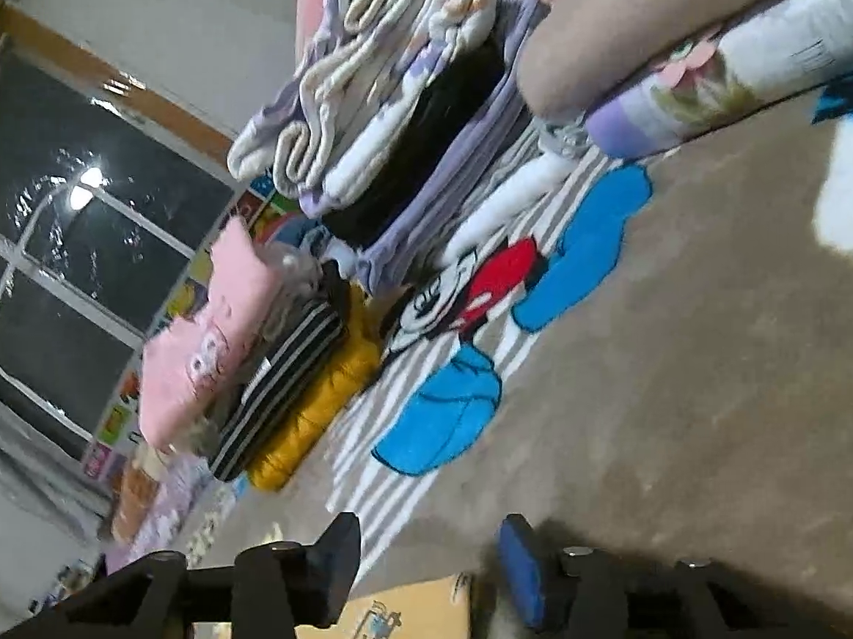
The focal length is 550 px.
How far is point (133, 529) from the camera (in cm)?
143.1
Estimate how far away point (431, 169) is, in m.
0.391
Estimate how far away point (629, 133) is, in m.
0.229
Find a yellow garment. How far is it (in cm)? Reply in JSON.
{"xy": [353, 363], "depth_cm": 47.0}
